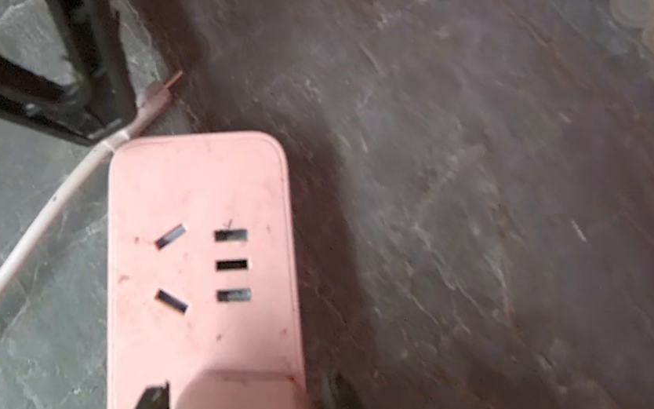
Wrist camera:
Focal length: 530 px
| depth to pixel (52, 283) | 0.14 metres |
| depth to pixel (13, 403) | 0.14 metres |
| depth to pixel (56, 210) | 0.13 metres |
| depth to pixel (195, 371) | 0.12 metres |
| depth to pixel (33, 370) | 0.14 metres |
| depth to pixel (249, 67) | 0.16 metres |
